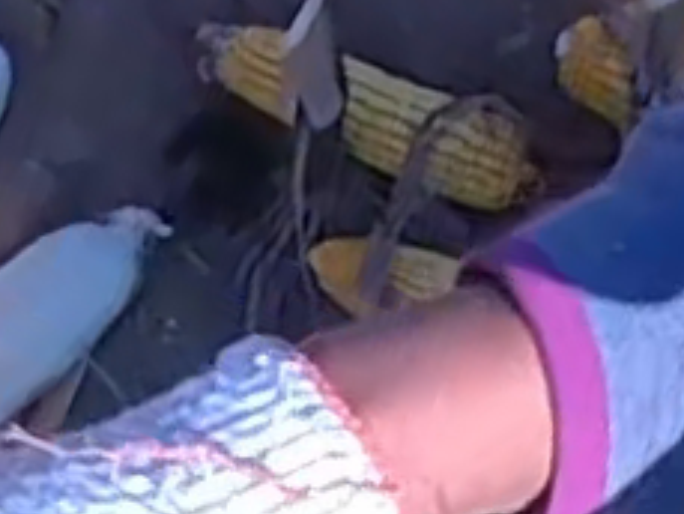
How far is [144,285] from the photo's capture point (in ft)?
2.91

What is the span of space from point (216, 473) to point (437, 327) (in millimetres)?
52

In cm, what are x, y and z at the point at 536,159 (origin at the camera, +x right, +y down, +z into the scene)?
(10.2, -5.1, 88.6)

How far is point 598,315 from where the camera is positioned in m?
0.31

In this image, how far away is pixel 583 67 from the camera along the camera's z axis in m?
0.88

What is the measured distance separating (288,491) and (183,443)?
0.02 meters

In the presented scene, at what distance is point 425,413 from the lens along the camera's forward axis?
11.83 inches

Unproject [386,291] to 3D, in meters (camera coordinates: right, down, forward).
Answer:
(0.023, 0.017, 0.852)

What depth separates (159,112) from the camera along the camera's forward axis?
936 mm

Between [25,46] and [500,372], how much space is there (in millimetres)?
651

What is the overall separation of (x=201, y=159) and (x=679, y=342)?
23.49 inches

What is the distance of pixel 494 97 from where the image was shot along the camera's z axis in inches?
34.77

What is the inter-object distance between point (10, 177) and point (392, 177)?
0.21 metres

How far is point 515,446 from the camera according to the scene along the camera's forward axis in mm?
314

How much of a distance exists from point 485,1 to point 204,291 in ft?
0.72

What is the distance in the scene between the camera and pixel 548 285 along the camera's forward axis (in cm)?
30.9

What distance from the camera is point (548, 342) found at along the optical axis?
310 mm

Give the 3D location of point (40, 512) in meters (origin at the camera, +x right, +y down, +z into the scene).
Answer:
(-0.050, 0.042, 0.279)
